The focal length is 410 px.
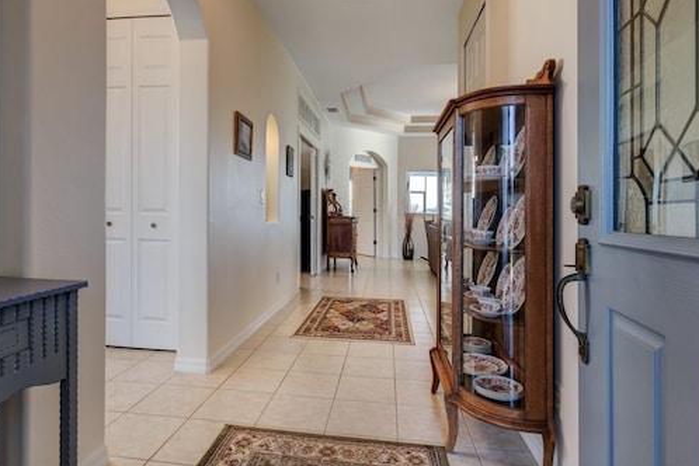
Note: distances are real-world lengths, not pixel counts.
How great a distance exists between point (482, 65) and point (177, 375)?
9.61 ft

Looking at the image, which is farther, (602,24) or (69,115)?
(69,115)

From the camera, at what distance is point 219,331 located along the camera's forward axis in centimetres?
291

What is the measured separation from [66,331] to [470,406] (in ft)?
5.08

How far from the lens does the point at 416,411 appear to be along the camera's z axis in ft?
7.55

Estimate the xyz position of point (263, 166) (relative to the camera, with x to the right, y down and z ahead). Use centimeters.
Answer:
(-84, -65, 390)

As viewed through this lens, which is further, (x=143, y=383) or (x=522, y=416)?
(x=143, y=383)

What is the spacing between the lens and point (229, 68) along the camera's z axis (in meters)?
2.92

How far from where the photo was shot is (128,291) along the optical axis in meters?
3.07

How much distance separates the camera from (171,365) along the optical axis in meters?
2.82

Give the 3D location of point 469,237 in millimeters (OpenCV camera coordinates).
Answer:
(546, 18, 1921)

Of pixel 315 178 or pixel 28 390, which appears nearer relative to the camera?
pixel 28 390

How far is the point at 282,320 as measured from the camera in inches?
161

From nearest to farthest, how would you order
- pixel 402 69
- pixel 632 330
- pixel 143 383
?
pixel 632 330 < pixel 143 383 < pixel 402 69

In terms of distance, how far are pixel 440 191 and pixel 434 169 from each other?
733 centimetres

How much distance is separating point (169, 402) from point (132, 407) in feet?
0.60

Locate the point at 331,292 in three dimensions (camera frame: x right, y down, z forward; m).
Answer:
(-0.25, 0.78, 5.54)

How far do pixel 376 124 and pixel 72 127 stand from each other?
295 inches

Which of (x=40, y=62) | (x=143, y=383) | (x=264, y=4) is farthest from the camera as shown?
(x=264, y=4)

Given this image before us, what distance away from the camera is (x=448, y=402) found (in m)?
1.91

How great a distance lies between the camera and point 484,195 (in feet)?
6.37

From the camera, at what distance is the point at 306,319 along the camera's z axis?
415cm

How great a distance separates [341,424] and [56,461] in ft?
3.97
